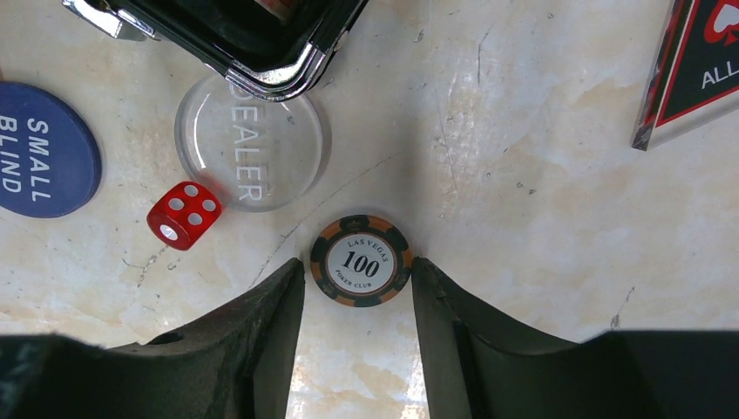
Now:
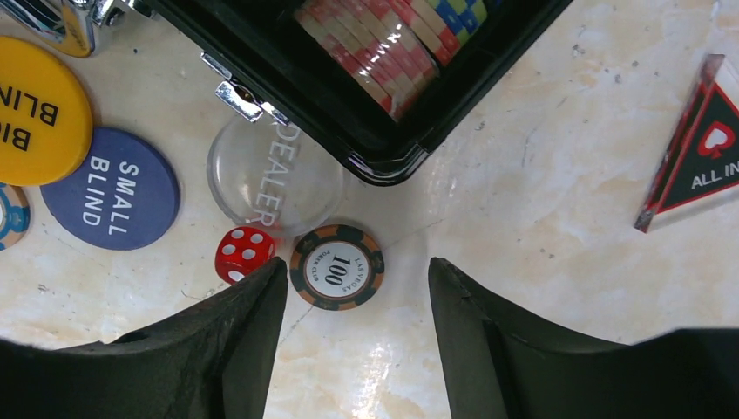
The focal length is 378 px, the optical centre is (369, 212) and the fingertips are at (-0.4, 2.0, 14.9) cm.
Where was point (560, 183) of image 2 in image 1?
[529, 99]
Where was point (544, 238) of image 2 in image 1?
[519, 170]
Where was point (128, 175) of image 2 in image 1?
[38, 133]
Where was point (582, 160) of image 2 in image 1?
[553, 66]
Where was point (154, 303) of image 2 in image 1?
[98, 275]
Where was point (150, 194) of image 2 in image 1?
[66, 153]
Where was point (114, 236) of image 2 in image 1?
[39, 202]
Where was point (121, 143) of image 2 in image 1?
[24, 97]
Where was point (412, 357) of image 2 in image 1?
[385, 322]
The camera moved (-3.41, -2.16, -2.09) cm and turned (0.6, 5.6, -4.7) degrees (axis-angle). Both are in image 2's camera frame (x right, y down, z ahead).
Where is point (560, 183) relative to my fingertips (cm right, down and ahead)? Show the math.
In image 1: (529, 99)
Lens distortion: small
Without the rotation = (529, 99) rotated by (-0.6, -5.6, 4.7) degrees = (495, 119)
Parallax in x = 495 - 560 = -65 px
Pixels from centre = 495 - 369 = 126 px
Depth = (focal length * move right - pixels from centre * move ahead) / parallax = (378 * (-3.41) - 126 * (-2.09)) / (-65) = (-1288.98 - (-263.34)) / (-65) = -1025.64 / (-65) = 15.8 cm
Right of the camera = (x - centre x) * depth / focal length = (560 - 369) * 15.8 / 378 = 8.0 cm
Down from the camera = (y - centre y) * depth / focal length = (183 - 212) * 15.8 / 378 = -1.2 cm
Offset = (right, down, depth) - fingertips = (8.0, -1.2, 15.8) - (-0.4, 2.0, 14.9) = (8.4, -3.2, 0.9) cm
Between the fingers? no
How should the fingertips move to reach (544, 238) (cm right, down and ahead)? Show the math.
In image 1: (519, 170)
Lens distortion: small
Without the rotation = (519, 170) rotated by (-0.6, -5.6, 4.7) degrees = (480, 186)
Parallax in x = 480 - 544 = -64 px
Pixels from centre = 480 - 369 = 111 px
Depth = (focal length * move right - pixels from centre * move ahead) / parallax = (378 * (-3.41) - 111 * (-2.09)) / (-64) = (-1288.98 - (-231.99)) / (-64) = -1056.99 / (-64) = 16.5 cm
Right of the camera = (x - centre x) * depth / focal length = (544 - 369) * 16.5 / 378 = 7.6 cm
Down from the camera = (y - centre y) * depth / focal length = (238 - 212) * 16.5 / 378 = 1.1 cm
Offset = (right, down, depth) - fingertips = (7.6, 1.1, 16.5) - (-0.4, 2.0, 14.9) = (8.0, -0.9, 1.6) cm
Between the fingers? no
